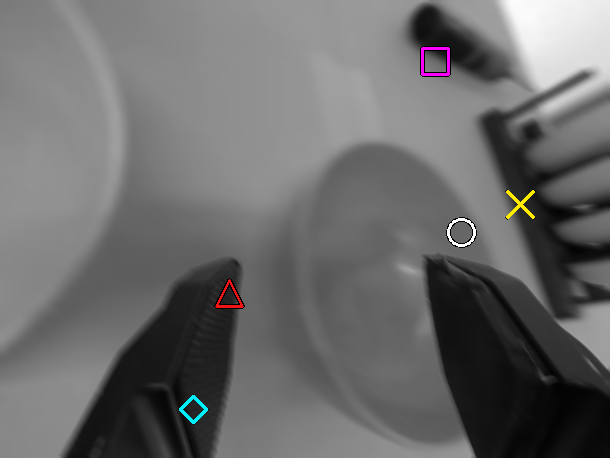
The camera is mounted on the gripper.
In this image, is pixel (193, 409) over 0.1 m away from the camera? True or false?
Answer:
false
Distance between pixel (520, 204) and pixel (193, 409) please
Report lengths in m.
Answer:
0.406 m
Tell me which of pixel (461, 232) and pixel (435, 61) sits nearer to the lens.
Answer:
pixel (461, 232)
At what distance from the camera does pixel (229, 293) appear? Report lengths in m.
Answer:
0.091 m
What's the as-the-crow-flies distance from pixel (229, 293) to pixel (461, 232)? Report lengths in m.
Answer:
0.174 m
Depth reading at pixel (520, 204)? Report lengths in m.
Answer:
0.383 m
